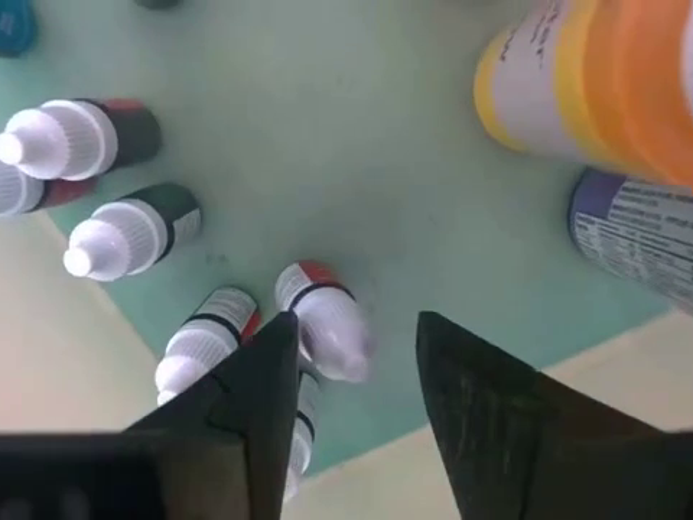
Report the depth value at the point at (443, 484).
Roughly 6.3in.
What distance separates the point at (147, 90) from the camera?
5.1in from the camera.
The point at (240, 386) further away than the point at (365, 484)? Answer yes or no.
No
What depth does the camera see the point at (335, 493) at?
Maybe 6.4in.
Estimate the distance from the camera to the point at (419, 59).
About 4.9in from the camera.
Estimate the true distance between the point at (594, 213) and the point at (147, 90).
Best guess: 4.9in.
